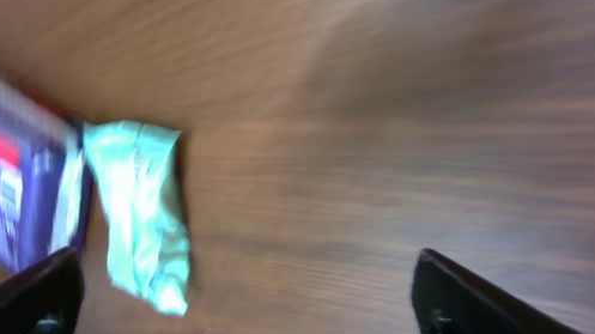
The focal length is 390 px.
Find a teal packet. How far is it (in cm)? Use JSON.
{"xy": [131, 147], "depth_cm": 22.5}
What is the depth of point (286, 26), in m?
0.183
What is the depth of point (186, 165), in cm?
24.0
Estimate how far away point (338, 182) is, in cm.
19.4
